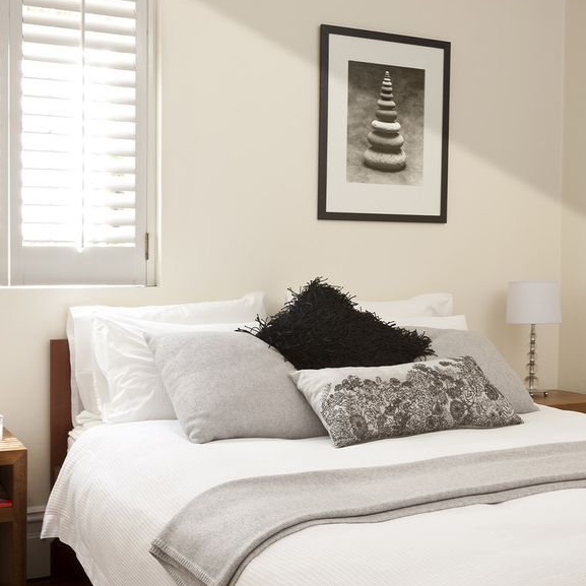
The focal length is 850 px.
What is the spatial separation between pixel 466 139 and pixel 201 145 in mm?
1288

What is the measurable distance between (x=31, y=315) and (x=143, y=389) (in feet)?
1.86

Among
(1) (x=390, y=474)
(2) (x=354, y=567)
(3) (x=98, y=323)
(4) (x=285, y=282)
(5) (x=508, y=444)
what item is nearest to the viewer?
(2) (x=354, y=567)

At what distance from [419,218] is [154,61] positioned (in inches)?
52.2

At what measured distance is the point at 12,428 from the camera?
304 centimetres

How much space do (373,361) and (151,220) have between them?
1.06 metres

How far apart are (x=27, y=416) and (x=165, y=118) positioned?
3.99 ft

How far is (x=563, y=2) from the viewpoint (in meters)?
4.08

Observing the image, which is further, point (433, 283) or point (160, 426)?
point (433, 283)

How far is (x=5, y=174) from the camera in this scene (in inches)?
119

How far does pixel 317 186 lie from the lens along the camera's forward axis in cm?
353

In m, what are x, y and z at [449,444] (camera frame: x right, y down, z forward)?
(0.45, 0.43, 2.41)

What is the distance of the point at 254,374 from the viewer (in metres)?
2.63

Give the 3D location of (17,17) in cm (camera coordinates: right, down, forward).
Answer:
(-98, -98, 302)

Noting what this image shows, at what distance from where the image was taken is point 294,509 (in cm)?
172

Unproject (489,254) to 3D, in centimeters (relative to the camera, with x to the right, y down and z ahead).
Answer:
(91, -18, 394)

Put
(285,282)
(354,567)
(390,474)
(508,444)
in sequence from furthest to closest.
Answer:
(285,282)
(508,444)
(390,474)
(354,567)

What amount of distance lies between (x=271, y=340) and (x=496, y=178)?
66.5 inches

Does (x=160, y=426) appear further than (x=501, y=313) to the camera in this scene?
No

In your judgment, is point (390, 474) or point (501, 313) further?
point (501, 313)

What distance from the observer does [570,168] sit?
4071 mm

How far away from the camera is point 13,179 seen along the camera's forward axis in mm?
3027

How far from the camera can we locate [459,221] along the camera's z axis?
3.86 m
